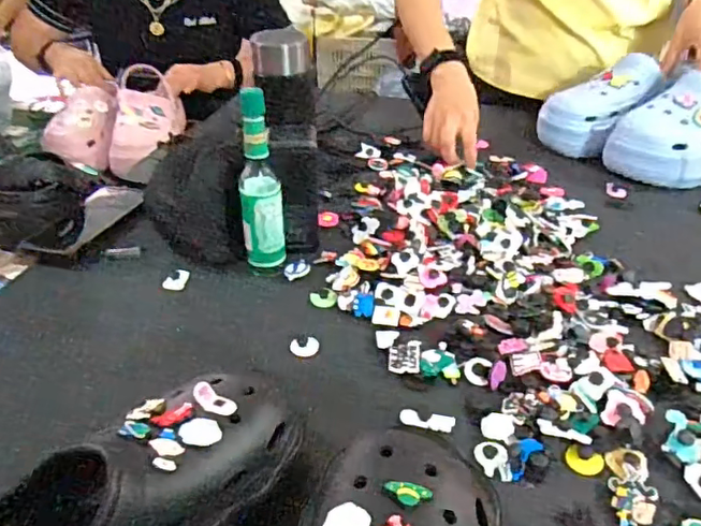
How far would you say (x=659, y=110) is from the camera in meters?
0.78

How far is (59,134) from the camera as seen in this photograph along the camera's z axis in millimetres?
1012

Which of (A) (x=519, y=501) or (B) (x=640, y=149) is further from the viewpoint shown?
(B) (x=640, y=149)

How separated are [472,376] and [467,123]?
0.40 m

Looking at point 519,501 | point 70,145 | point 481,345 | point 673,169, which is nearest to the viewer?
point 519,501

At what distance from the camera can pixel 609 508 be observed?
1.340ft

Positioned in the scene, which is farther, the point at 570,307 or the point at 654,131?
the point at 654,131

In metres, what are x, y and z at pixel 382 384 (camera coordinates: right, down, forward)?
(0.026, 0.100, 0.498)

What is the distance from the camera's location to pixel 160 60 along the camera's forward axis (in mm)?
1289

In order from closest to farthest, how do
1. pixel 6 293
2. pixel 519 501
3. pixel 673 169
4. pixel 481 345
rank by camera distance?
pixel 519 501 → pixel 481 345 → pixel 6 293 → pixel 673 169

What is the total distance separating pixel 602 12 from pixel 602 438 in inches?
27.37

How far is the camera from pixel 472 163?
0.81 metres

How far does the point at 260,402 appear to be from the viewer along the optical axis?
15.47 inches

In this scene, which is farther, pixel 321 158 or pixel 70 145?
pixel 70 145

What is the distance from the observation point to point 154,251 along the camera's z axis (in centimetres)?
66.3

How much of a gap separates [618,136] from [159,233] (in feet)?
1.90

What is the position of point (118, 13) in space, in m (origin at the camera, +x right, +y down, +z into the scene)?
(-0.480, -0.514, 1.271)

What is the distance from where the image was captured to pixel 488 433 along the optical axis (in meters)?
0.46

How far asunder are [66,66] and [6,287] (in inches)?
25.49

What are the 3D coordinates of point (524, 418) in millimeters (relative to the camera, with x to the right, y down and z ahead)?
(132, 118, 463)

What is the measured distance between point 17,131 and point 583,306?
3.338 ft

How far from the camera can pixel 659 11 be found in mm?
952

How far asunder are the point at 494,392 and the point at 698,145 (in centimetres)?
47.0
